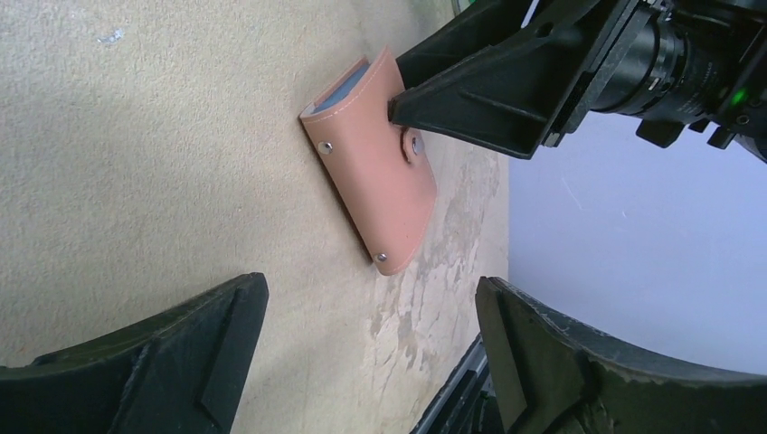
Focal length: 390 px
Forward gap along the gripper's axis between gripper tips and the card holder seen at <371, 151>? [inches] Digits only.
2.9
